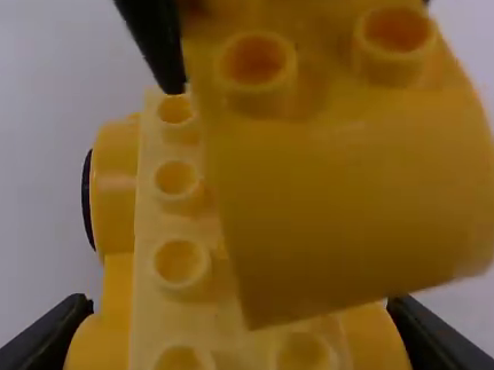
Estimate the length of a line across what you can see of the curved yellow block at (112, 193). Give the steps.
Real span ≈ 2.7 cm
Opposite edges: (109, 254), (116, 122)
Apparent span = √((116 - 109)² + (254 - 122)²) = 132 px
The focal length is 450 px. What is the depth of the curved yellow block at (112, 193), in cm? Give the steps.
Distance = focal length × real span / apparent span = 450 × 2.7 / 132 = 9.2 cm
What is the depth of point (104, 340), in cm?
7.4
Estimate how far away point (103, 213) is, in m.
0.088
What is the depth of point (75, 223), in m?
0.122
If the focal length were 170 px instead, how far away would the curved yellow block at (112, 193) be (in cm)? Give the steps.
Distance = focal length × real span / apparent span = 170 × 2.7 / 132 = 3.5 cm
